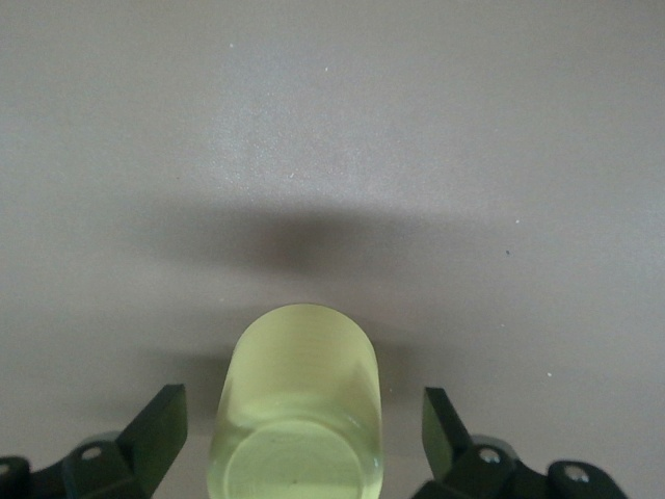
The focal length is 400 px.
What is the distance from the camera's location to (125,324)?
20.0 cm

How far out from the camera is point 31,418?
0.203 meters

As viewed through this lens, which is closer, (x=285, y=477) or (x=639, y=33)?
(x=285, y=477)

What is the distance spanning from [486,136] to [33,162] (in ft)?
0.722

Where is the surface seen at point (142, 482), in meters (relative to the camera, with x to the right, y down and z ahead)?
(-0.056, 0.067, 0.115)

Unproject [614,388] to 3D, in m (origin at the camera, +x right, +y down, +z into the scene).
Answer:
(0.150, 0.073, 0.213)

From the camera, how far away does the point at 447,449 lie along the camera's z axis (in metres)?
0.116

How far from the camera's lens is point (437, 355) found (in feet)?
0.682

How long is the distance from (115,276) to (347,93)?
0.145 metres

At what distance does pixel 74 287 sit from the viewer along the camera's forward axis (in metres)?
0.197

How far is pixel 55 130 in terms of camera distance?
0.190 meters

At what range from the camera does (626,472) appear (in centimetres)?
21.8

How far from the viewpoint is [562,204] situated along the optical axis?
0.665ft

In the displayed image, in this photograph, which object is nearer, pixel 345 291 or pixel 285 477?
pixel 285 477

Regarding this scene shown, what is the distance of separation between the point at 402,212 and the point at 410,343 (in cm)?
6.7

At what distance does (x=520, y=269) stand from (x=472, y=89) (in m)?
0.093

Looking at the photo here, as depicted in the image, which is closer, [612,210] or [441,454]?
[441,454]

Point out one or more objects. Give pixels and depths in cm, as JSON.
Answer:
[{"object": "yellow cup", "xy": [298, 406], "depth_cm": 12.2}]
